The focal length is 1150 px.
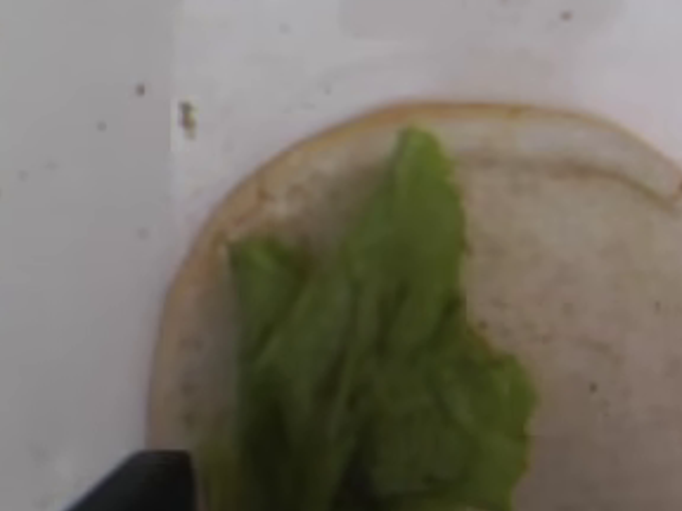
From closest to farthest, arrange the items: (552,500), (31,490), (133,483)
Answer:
(133,483), (552,500), (31,490)

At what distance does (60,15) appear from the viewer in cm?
17.2

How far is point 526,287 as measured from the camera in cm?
16.0

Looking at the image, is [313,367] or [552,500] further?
[552,500]

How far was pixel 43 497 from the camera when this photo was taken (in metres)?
0.19

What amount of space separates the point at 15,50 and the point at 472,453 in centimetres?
8.8

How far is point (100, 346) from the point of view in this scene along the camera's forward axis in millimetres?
183

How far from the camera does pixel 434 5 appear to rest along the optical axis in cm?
16.5

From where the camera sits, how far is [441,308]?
151mm

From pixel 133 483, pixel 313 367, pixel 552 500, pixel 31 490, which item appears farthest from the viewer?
pixel 31 490

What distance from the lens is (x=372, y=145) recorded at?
0.526 feet

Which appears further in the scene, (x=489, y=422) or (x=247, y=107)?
(x=247, y=107)

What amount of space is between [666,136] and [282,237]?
57mm

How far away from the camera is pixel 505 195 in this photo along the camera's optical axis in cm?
15.8

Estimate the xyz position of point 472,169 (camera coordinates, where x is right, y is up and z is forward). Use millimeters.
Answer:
(18, 12, 158)

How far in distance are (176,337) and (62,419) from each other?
0.03 m

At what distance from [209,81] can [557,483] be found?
0.254 ft

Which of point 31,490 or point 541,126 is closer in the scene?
point 541,126

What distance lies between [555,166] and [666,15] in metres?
0.03

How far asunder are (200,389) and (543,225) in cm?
5.5

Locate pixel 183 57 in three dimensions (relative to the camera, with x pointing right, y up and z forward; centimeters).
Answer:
(-2.3, 2.9, 17.1)

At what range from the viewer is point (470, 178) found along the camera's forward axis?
0.16 meters

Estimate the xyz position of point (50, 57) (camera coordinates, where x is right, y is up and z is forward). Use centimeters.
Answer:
(-4.2, 2.9, 17.4)
